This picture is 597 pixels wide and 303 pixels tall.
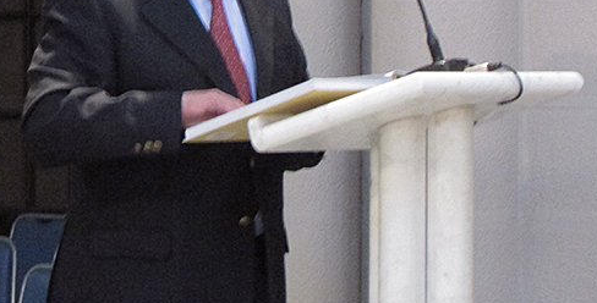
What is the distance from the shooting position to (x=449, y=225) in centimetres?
398

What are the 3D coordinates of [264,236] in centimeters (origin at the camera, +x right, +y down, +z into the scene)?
(-5, 13, 479)

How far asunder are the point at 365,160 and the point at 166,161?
3.66 meters

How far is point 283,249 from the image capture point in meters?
4.88

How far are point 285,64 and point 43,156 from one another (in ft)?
2.14

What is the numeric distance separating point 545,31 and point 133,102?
369 cm

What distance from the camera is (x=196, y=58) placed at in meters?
4.66

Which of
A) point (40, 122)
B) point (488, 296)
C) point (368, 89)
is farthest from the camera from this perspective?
point (488, 296)

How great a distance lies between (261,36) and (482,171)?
298 centimetres

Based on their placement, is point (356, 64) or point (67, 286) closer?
point (67, 286)

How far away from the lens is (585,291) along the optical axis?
25.9 feet

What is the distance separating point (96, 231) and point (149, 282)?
0.37ft

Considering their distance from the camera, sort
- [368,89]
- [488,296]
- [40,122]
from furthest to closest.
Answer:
[488,296]
[40,122]
[368,89]

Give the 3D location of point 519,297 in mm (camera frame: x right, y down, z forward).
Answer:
(544, 360, 7959)

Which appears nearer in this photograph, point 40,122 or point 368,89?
point 368,89

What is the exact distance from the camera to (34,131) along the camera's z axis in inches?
176

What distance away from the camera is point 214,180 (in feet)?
15.4

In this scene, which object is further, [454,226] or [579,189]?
[579,189]

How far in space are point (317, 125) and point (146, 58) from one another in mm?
984

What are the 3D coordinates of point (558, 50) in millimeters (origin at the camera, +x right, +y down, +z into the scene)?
(638, -248, 7926)

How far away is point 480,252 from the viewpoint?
7848 millimetres

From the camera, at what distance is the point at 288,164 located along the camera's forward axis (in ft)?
16.0

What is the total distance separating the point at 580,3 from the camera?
7.87 m
